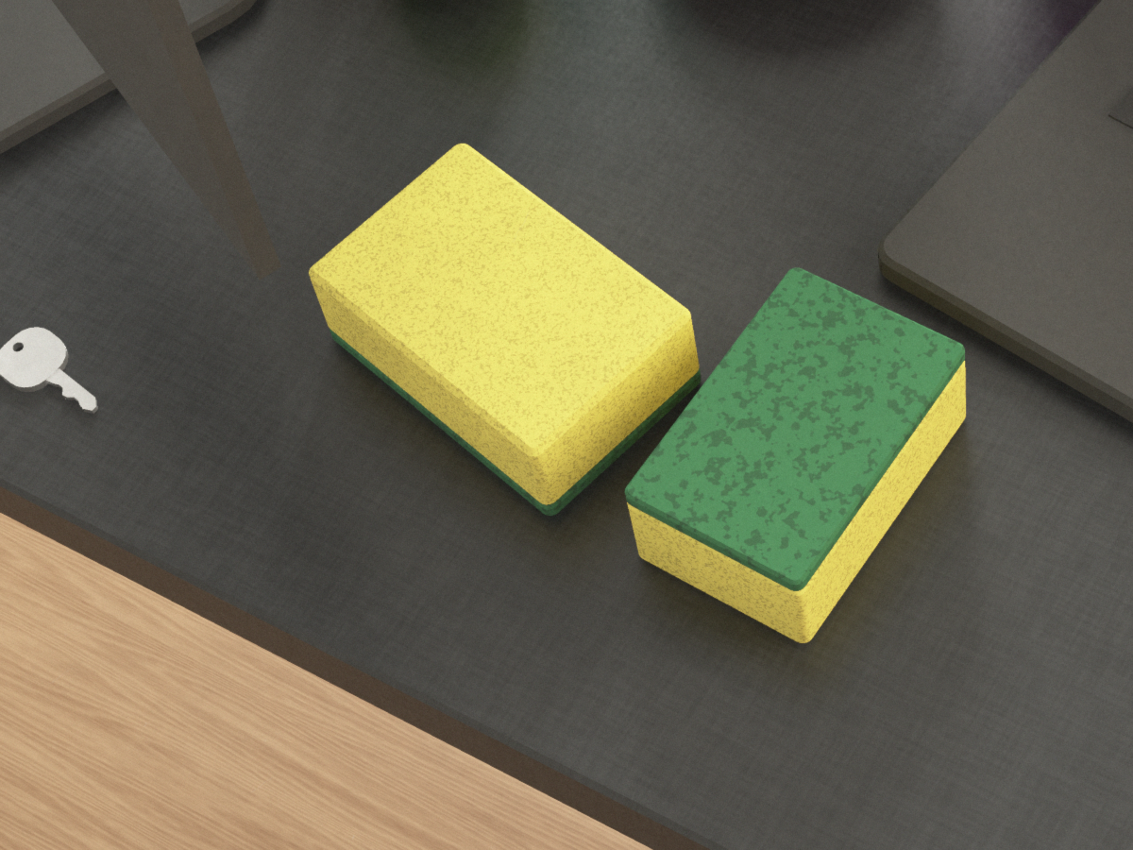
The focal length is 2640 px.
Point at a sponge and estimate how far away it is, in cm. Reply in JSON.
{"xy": [798, 452], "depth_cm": 80.5}
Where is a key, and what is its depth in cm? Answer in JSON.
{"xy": [41, 365], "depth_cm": 90.9}
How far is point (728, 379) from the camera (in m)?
0.82
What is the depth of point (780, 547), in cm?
78.8
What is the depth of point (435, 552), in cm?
85.1
